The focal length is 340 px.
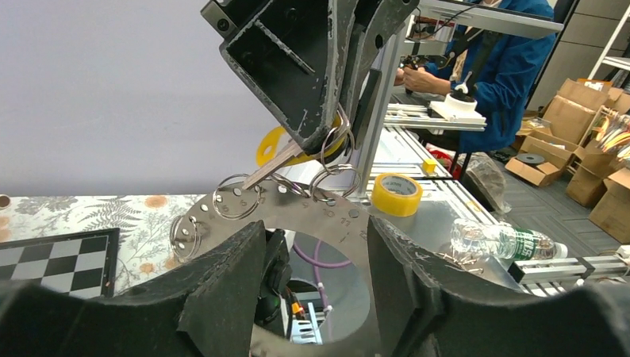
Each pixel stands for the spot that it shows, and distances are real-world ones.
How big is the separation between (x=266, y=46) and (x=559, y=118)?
388.5 cm

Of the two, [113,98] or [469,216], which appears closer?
[113,98]

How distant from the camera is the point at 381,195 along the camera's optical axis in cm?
73.0

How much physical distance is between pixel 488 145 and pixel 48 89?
140.9 cm

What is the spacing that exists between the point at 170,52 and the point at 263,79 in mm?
500

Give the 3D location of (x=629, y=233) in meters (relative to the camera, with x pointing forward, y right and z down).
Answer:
(2.222, 2.105, 0.368)

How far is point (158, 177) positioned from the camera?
2.270 ft

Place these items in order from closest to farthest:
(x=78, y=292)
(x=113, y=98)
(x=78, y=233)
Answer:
(x=78, y=292) → (x=78, y=233) → (x=113, y=98)

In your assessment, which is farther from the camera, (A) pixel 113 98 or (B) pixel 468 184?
(B) pixel 468 184

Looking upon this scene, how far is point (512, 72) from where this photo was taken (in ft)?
3.949

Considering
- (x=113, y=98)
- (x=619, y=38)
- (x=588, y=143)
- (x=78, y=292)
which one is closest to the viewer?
(x=78, y=292)

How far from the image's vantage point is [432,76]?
1242 millimetres

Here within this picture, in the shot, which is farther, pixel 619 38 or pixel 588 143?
pixel 619 38

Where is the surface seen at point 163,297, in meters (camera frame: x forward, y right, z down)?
(0.062, -0.028, 0.022)

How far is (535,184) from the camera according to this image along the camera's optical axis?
2.759 meters

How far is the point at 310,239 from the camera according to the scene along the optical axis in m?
0.627

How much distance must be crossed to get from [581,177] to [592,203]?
0.218 metres

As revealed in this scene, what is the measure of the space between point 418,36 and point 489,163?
1708 mm

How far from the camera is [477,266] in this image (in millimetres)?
619

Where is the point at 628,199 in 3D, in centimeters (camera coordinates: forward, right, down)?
(222.4, 209.4, 14.0)

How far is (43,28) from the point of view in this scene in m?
0.525

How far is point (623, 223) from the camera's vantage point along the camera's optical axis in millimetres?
2254

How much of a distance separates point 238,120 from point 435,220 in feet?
1.514
